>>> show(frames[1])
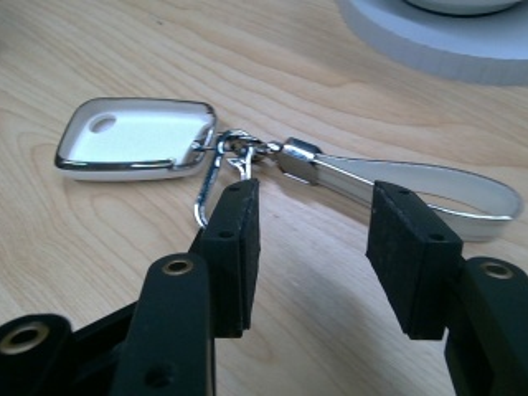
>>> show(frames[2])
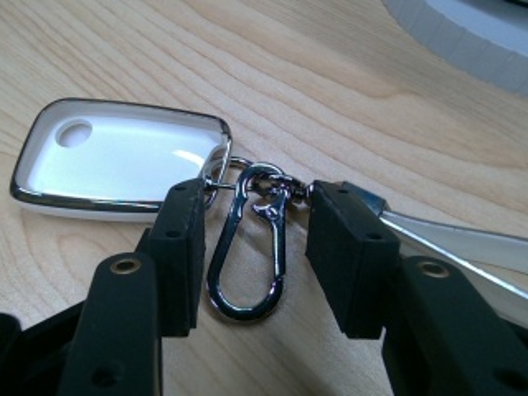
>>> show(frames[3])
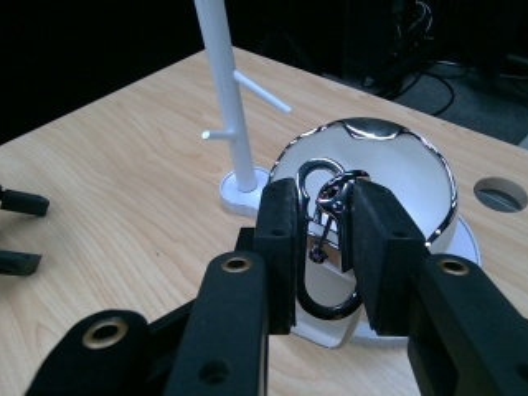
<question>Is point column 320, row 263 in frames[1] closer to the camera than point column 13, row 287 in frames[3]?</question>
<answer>Yes</answer>
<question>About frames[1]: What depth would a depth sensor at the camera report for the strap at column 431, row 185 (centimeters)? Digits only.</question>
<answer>13.4</answer>
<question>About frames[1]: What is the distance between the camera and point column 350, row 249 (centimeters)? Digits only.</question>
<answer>13.3</answer>
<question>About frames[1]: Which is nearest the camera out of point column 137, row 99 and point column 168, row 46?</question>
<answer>point column 137, row 99</answer>
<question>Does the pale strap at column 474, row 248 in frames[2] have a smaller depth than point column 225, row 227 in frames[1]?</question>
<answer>No</answer>
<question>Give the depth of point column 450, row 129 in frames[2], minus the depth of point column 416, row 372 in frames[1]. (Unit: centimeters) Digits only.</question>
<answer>3.1</answer>
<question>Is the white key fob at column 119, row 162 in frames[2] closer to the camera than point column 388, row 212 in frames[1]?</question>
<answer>No</answer>
